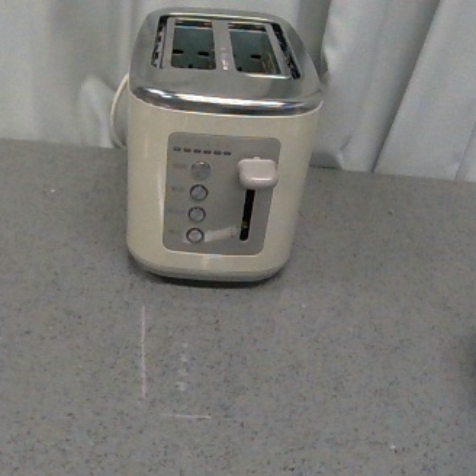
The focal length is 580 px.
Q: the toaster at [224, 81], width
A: 14.4 centimeters
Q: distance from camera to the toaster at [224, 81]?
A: 42.9 centimeters
